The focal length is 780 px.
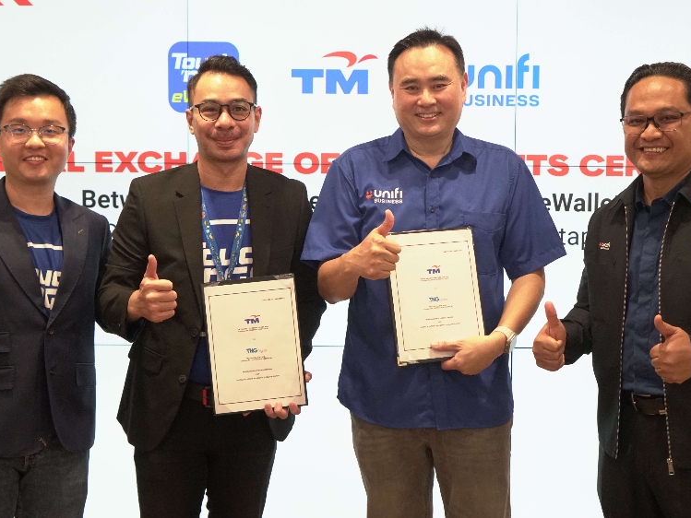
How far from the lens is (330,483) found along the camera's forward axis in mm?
4160

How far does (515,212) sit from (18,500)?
184cm

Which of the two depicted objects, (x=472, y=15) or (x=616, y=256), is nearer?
(x=616, y=256)

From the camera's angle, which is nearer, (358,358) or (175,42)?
(358,358)

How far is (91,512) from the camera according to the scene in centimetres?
414

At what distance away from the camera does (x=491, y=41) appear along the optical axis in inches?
161

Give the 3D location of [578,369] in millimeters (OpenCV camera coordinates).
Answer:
(1280, 604, 4246)

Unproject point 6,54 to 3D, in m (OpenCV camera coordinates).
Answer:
(-1.80, -1.09, 4.13)

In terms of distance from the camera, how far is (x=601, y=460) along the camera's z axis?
249 centimetres

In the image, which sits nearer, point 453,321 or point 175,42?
point 453,321

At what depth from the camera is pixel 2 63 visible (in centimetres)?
413

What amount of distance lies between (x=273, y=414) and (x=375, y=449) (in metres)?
0.35

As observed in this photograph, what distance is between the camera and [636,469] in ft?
7.63

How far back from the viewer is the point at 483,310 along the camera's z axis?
2.43m

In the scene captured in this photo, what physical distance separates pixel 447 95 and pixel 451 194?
0.32m

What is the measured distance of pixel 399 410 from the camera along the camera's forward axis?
2.43 metres

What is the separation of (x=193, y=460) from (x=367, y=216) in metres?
0.96

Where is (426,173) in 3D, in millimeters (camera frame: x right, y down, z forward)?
(262, -275, 2499)

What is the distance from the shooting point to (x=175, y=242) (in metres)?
2.44

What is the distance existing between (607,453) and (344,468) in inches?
79.7

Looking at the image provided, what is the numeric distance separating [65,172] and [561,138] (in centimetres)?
264
